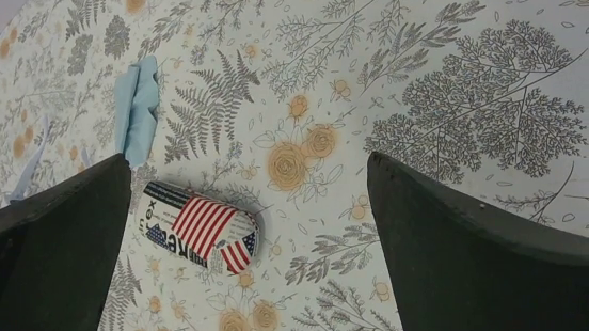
- lateral correction for the case: left
- the case approach-axis distance ahead of gripper: 3.5 inches
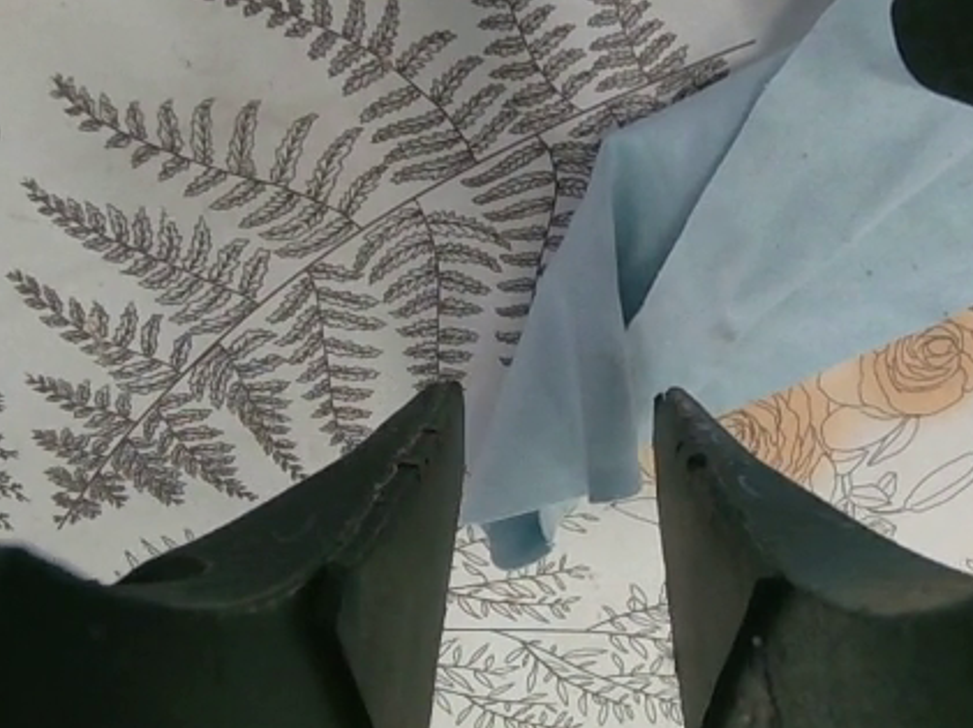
- lateral correction for the light blue cloth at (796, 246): right
- the light blue cloth approach-axis distance ahead of gripper: 1.2 inches
